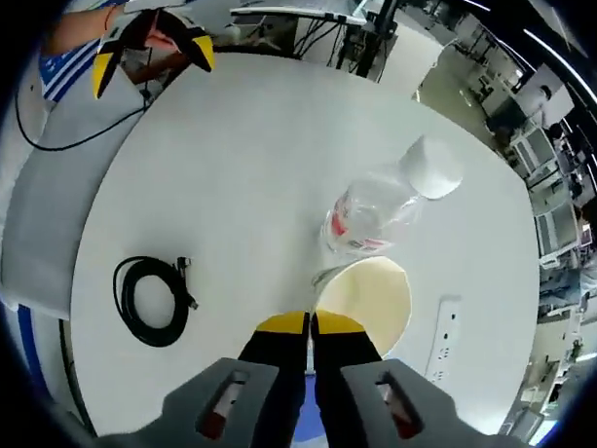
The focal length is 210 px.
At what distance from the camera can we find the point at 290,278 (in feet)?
0.721

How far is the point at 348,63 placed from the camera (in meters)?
1.583

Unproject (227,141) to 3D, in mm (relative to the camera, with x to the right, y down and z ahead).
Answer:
(-101, -116, 263)

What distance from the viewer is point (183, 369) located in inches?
6.54

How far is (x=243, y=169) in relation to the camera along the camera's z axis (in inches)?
9.92

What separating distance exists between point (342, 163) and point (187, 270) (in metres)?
0.243

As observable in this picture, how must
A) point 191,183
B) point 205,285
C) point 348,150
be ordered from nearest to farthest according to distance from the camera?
point 205,285
point 191,183
point 348,150

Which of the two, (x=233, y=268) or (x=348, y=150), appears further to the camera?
(x=348, y=150)

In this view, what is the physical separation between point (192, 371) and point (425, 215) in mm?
379

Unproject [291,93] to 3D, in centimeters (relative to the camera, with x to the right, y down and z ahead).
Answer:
(-1.4, -23.2, 31.3)

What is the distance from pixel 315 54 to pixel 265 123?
164.3 cm

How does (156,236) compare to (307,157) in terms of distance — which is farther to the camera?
(307,157)

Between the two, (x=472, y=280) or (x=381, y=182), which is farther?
(x=472, y=280)

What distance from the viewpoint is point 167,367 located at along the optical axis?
0.162m

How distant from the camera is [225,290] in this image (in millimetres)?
205

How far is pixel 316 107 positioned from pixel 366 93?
0.137 meters

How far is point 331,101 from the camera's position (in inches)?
12.53

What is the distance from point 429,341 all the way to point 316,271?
0.662ft

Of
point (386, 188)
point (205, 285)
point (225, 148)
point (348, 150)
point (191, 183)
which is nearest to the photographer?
point (386, 188)

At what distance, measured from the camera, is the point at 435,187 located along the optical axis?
0.265ft

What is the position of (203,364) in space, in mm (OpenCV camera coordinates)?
(-109, 159, 173)

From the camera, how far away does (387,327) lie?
10.7 cm

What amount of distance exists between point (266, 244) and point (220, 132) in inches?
7.08
